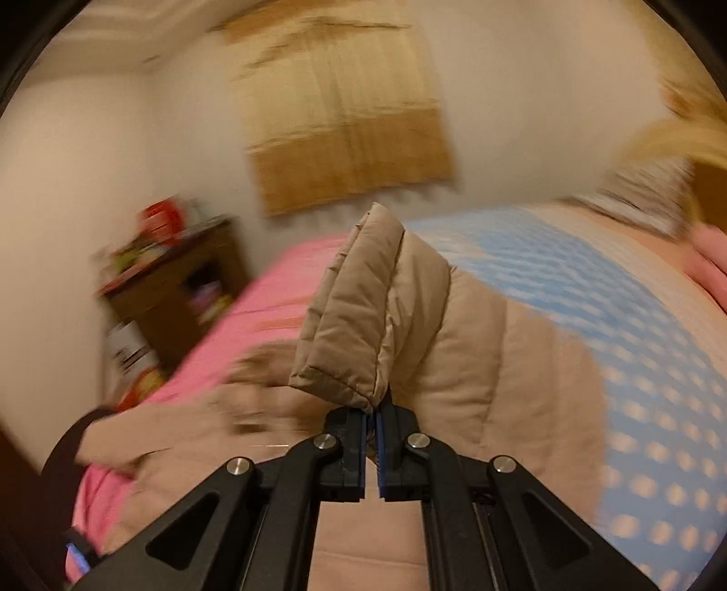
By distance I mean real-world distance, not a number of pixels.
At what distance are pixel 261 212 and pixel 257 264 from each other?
1.543 feet

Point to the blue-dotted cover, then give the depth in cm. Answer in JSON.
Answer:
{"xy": [591, 309], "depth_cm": 36.4}

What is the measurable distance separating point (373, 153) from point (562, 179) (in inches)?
59.06

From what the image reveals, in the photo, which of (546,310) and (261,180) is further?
(261,180)

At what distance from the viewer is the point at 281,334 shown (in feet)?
1.757

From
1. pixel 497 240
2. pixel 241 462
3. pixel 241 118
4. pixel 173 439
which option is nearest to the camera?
pixel 241 462

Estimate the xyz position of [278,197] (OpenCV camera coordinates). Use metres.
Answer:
(-0.672, -0.874, 1.887)

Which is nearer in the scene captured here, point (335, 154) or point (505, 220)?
point (505, 220)

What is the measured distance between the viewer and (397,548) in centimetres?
15.4

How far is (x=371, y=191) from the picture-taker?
184.1 centimetres

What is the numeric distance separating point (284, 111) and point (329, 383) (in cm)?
213.5

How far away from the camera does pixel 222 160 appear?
5.805 feet

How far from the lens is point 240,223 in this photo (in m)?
2.057

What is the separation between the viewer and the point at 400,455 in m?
0.076

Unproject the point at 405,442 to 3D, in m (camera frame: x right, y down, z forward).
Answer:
(0.012, 0.041, 0.079)

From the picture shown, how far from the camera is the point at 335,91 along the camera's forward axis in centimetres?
143.6

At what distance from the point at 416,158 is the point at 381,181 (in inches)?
11.93

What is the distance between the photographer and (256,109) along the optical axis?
1518mm
